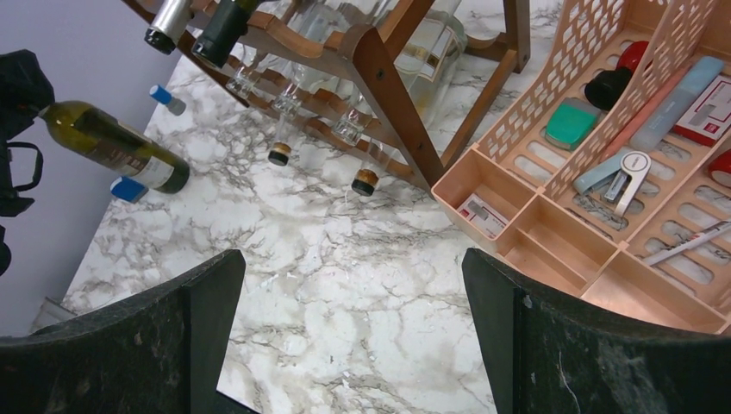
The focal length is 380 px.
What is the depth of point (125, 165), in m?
0.584
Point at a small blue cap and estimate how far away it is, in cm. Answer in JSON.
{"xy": [128, 190], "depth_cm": 69.0}
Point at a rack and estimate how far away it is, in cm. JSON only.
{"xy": [356, 55], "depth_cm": 24.7}
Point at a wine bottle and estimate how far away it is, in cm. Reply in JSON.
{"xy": [87, 131], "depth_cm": 52.1}
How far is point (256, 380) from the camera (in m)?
0.488
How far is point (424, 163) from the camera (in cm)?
39.2
